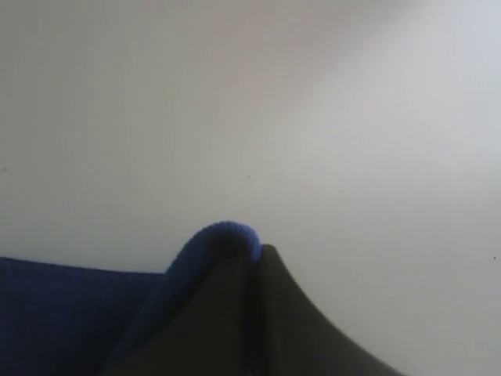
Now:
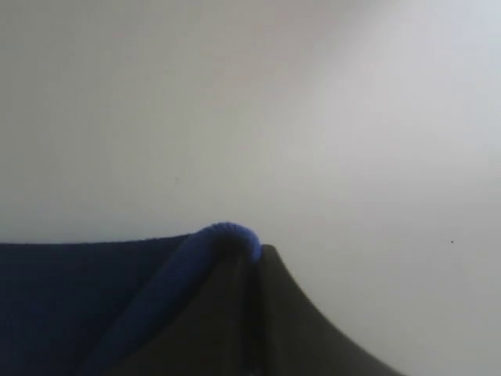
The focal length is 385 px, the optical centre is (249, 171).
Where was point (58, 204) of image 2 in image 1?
[135, 190]
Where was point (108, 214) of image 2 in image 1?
[180, 203]
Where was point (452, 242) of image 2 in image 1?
[490, 255]
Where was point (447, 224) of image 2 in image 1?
[487, 237]
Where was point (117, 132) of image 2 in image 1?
[189, 123]
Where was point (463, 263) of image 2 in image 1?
[499, 276]
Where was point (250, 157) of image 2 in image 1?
[310, 158]
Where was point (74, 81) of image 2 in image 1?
[151, 68]
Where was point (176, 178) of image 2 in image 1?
[243, 173]
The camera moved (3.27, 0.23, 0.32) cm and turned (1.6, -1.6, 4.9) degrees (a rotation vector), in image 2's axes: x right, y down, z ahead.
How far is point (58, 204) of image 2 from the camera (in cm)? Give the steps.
Same point in image 1: (135, 190)
Lens distortion: small
With the camera's turn undone = (135, 190) rotated by (-1.6, 1.6, -4.9) degrees = (149, 210)
Disparity in x = 149 − 58 = 91 px
Pixels from centre = 149 − 249 = -100 px
Depth = (focal length × move right − pixels from centre × move ahead) / disparity = (385 × 3.27 − (-100) × 0.32) / 91 = (1258.95 − (-32)) / 91 = 1290.95 / 91 = 14.2 cm
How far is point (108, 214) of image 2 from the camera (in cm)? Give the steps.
Same point in image 1: (180, 203)
Lens distortion: small
With the camera's turn undone = (180, 203) rotated by (-1.6, 1.6, -4.9) degrees = (194, 219)
Disparity in x = 194 − 108 = 86 px
Pixels from centre = 194 − 249 = -55 px
Depth = (focal length × move right − pixels from centre × move ahead) / disparity = (385 × 3.27 − (-55) × 0.32) / 86 = (1258.95 − (-17.6)) / 86 = 1276.55 / 86 = 14.8 cm
